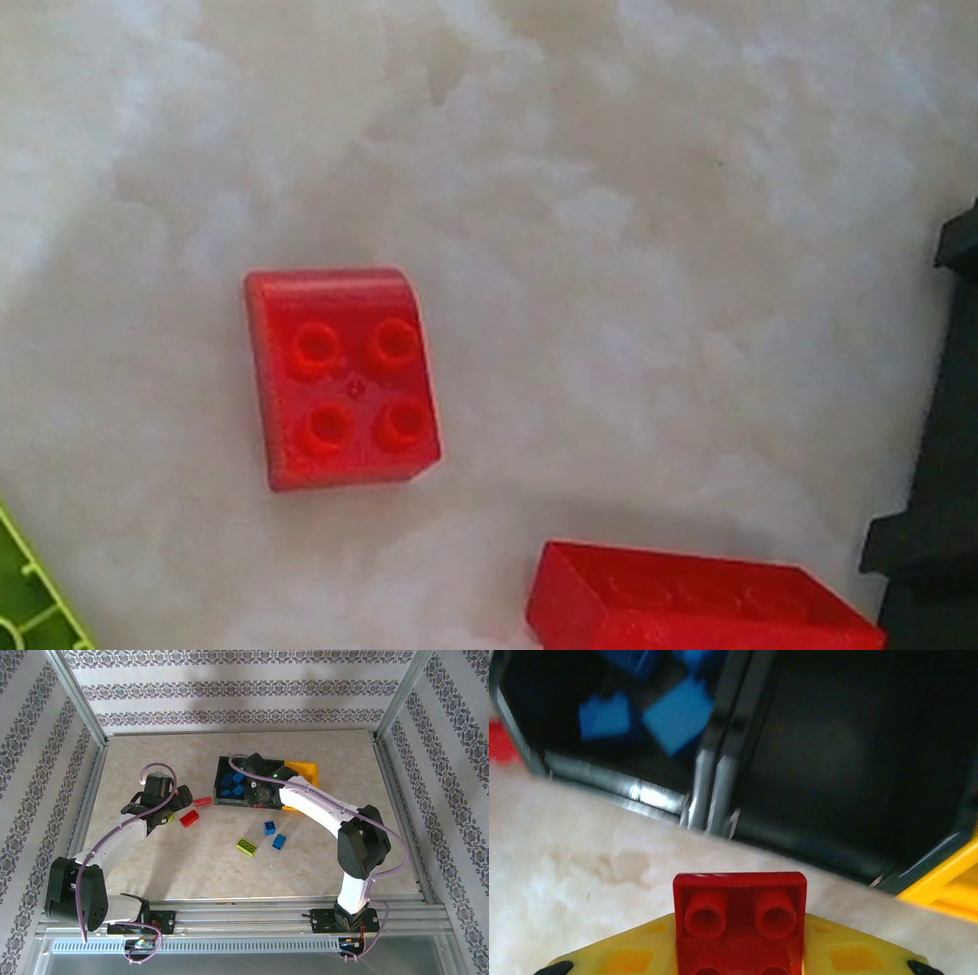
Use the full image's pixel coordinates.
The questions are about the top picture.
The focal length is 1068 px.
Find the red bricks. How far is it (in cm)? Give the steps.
Pixel: (340, 374)
Edges: (330, 270), (356, 483)
Size in the image = sqrt((356 - 330)^2 + (483 - 270)^2) = 215 px
True size: about 4.5 cm
Depth = focal length * true size / size in the image = 1068 * 4.5 / 215 = 22.4 cm
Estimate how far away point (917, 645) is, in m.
0.24
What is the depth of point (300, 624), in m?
0.22
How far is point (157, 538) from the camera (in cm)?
21.3
